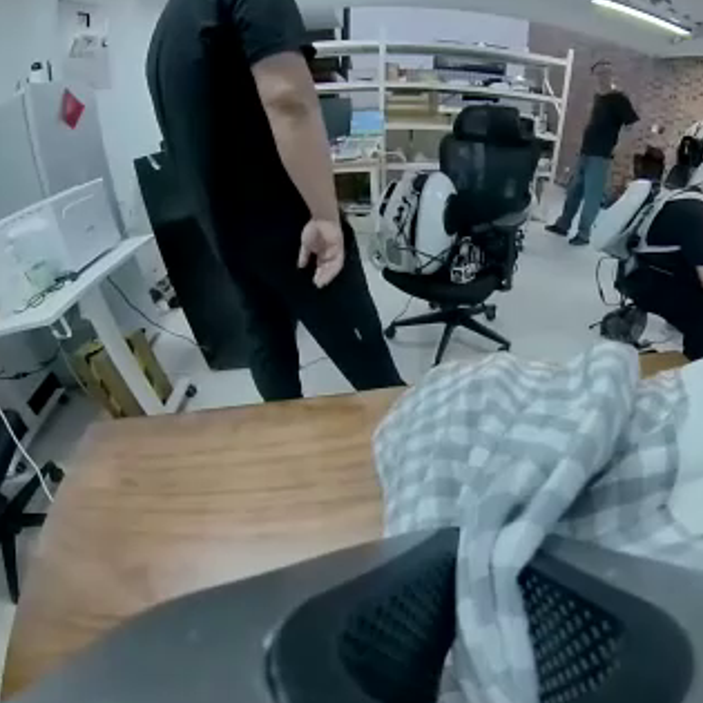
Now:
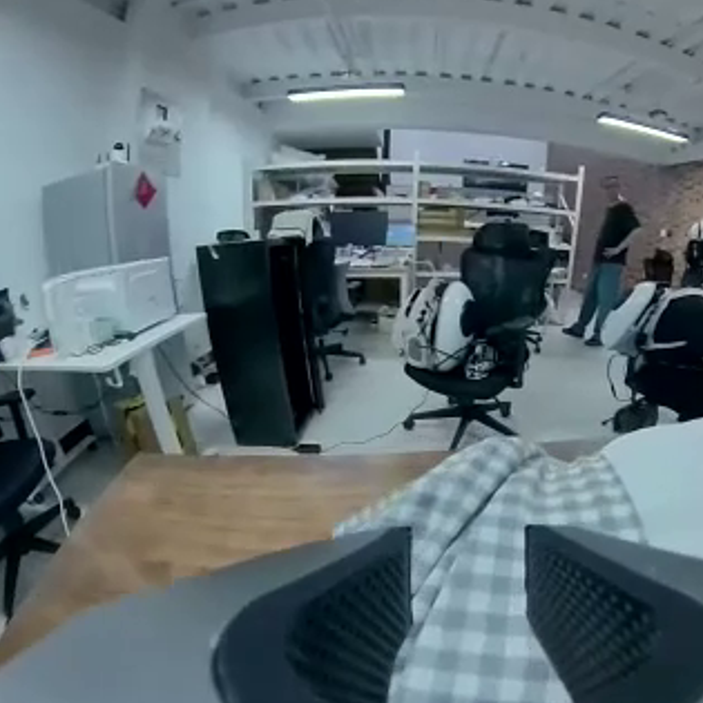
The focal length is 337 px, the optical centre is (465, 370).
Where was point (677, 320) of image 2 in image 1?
[672, 223]
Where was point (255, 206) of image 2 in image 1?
hidden
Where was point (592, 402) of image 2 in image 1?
[579, 306]
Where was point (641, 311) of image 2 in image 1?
[634, 211]
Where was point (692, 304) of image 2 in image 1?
[689, 208]
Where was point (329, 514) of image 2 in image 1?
[325, 474]
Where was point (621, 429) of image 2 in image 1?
[608, 334]
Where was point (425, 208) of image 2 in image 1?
[393, 93]
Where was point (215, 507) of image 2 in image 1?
[188, 484]
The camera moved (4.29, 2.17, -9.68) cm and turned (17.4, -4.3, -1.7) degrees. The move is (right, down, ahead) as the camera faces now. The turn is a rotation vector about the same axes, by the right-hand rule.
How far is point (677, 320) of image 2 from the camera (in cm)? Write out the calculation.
In image 1: (672, 223)
Lens distortion: too large to triangulate
Depth ~ 141.7 cm
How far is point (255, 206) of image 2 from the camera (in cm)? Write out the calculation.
In image 1: hidden, so can't triangulate
Depth ~ 299.3 cm
